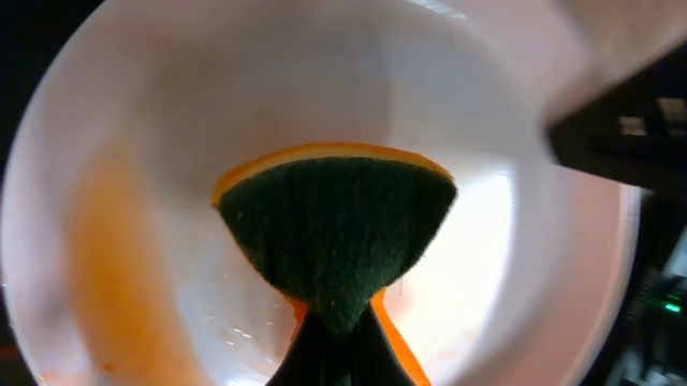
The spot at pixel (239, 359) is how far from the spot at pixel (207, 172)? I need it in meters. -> 0.069 m.
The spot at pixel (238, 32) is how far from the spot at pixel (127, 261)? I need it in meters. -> 0.083 m.
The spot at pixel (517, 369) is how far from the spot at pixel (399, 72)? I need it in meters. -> 0.143 m.
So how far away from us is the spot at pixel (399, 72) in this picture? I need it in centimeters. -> 13.1 cm.
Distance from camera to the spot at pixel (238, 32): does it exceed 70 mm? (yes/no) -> Yes.
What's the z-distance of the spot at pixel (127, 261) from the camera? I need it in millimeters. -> 113 mm.
